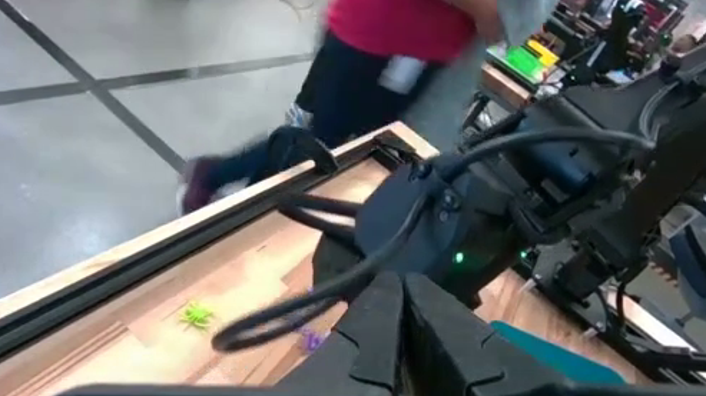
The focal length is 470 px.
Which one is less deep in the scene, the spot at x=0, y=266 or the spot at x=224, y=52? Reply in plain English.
Looking at the spot at x=0, y=266 and the spot at x=224, y=52, what sits nearer the lens is the spot at x=0, y=266.

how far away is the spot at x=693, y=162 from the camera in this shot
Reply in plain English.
In this image, the depth of the spot at x=693, y=162 is roughly 0.45m.

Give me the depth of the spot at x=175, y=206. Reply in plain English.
The depth at the spot at x=175, y=206 is 1.71m.

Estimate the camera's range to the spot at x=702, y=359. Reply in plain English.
The depth at the spot at x=702, y=359 is 0.61m.

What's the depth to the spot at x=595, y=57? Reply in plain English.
The spot at x=595, y=57 is at a depth of 1.57m.

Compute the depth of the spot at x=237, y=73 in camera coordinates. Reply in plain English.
The estimated depth of the spot at x=237, y=73 from the camera is 2.74m.

